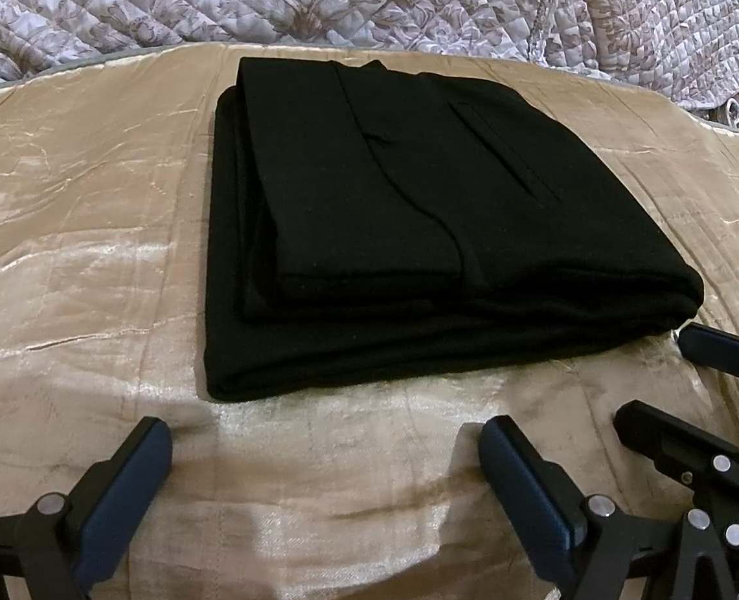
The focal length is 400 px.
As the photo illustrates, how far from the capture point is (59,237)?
0.137 metres

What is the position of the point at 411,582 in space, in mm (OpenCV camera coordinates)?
(13, 72, 83)

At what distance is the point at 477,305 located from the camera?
0.114 meters

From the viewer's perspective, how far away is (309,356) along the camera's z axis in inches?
4.20

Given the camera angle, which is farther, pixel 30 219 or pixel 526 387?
pixel 30 219

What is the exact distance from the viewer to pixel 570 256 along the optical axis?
115 millimetres

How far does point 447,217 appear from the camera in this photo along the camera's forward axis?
0.406 feet

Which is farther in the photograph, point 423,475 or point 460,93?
point 460,93

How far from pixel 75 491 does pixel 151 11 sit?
0.424 meters

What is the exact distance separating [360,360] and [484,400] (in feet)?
0.140

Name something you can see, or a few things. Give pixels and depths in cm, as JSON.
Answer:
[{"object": "gold velvet spread", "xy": [6, 264], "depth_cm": 12.6}]

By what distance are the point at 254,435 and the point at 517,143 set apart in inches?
6.97

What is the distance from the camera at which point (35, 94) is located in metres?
0.229

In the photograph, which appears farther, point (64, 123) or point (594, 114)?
point (594, 114)

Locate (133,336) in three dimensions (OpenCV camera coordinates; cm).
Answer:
(-7.8, 1.2, 11.6)

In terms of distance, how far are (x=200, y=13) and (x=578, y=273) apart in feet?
1.327

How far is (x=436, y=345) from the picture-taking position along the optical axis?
0.116 metres

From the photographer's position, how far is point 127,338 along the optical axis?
4.51 inches
